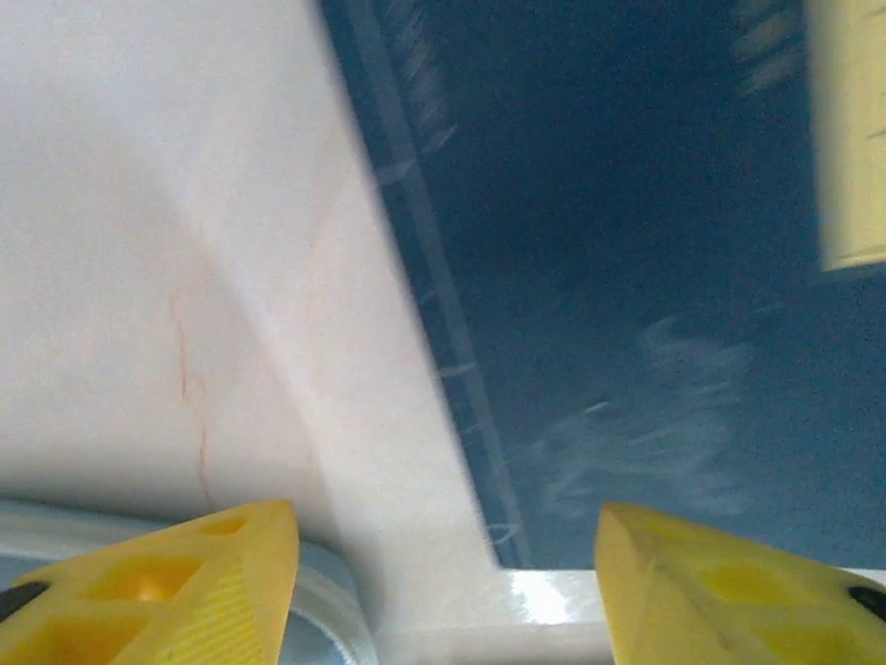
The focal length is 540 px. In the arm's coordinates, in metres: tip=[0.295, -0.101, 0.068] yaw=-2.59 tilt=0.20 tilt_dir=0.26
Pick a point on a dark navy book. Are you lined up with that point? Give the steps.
Dark navy book: pixel (651, 277)
Where the gripper would land: (482, 400)
Offset right in the picture ≈ 0.035 m
Offset up in the picture ≈ 0.034 m
Picture right, in the arm's axes = (cos(yaw), sin(yaw)) = (cos(-2.59), sin(-2.59)) = (-0.852, -0.524)
Picture up, in the arm's axes = (-sin(yaw), cos(yaw)) = (0.524, -0.852)
Move = offset right × picture right + offset up × picture up = 0.035 × (-0.852, -0.524) + 0.034 × (0.524, -0.852) = (-0.012, -0.047) m
Goal = tip + move = (0.295, -0.101) + (-0.012, -0.047) = (0.283, -0.148) m
Distance to move = √((-0.012)² + (-0.047)²) = 0.049 m
Lined up (within 0.02 m)? 0.049 ≥ 0.02, so no
